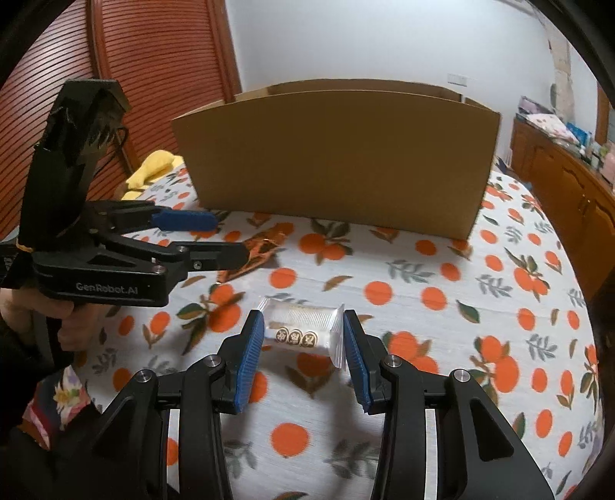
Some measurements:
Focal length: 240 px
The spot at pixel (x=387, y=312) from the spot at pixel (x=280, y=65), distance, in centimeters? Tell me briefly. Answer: Somewhere around 227.3 cm.
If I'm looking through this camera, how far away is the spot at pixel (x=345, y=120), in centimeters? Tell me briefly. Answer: It's 15.1 cm away.
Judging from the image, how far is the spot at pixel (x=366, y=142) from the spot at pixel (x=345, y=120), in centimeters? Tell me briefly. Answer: ~2.3 cm
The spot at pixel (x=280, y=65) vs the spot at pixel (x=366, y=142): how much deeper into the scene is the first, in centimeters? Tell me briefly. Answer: Roughly 144.8 cm.
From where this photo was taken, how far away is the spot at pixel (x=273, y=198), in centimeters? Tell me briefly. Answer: I'd say 23.2 cm.
